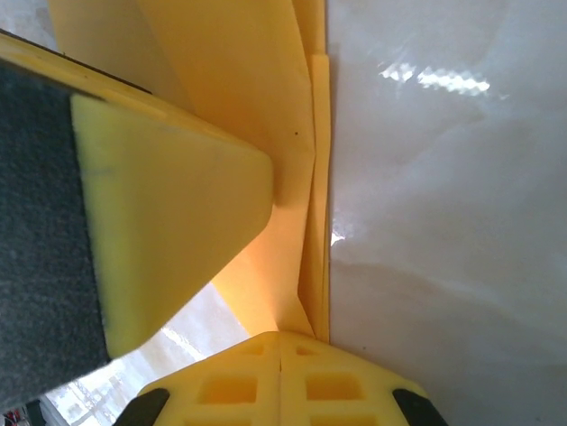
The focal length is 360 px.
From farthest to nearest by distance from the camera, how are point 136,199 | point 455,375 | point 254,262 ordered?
point 254,262 > point 455,375 > point 136,199

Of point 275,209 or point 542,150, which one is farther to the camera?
point 275,209

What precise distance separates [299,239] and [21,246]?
0.054 m

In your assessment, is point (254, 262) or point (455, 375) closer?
point (455, 375)

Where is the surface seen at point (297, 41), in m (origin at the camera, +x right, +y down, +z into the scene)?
(0.003, -0.031, 0.063)

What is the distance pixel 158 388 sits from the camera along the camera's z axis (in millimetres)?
63

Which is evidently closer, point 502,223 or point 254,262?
point 502,223

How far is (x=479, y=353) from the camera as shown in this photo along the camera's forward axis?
0.062 meters

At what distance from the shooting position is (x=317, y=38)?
61 mm

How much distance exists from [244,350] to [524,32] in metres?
0.075

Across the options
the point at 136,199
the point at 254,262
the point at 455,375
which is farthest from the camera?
the point at 254,262

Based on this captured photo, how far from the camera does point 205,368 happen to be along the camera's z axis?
0.070 metres

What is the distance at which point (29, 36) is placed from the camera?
0.123 m

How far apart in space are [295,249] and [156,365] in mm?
99

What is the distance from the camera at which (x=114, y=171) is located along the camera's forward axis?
1.38 inches

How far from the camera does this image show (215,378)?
0.069 meters

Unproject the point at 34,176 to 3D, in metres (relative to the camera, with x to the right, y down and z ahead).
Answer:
(-0.022, -0.003, 0.030)

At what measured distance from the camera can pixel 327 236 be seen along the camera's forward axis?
7.3cm

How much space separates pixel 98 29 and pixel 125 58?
0.50 inches

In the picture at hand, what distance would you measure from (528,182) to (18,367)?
0.213ft

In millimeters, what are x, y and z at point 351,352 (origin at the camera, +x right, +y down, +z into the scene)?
(15, 31, 79)

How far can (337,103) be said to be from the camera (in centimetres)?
6.3

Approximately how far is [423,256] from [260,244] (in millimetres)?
37
